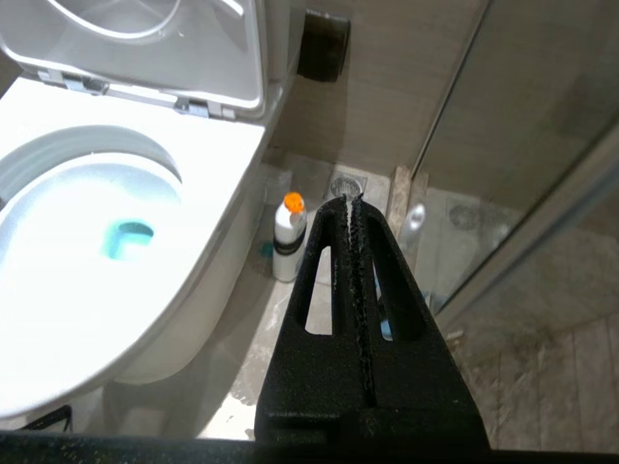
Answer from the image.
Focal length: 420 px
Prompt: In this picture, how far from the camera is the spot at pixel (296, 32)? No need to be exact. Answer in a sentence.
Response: Seen from the camera, the spot at pixel (296, 32) lies at a depth of 718 mm.

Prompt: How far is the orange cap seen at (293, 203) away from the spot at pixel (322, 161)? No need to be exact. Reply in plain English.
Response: Straight-line distance, the orange cap seen at (293, 203) to the spot at pixel (322, 161): 448 mm.

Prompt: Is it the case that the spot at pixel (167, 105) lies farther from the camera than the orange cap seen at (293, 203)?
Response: No

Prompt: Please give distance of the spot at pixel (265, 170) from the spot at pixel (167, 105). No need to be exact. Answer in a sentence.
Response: The 3D distance between the spot at pixel (265, 170) and the spot at pixel (167, 105) comes to 500 mm.

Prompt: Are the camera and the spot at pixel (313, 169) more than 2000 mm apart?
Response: No

